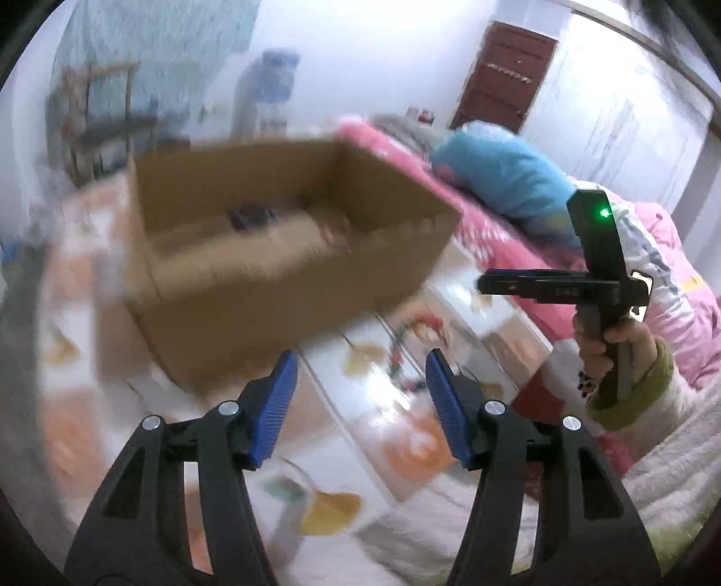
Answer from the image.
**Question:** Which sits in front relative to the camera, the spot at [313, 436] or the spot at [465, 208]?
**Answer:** the spot at [313, 436]

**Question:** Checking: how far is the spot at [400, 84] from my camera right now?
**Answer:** about 192.6cm

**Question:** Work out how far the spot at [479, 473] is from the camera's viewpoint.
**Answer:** about 19.3cm

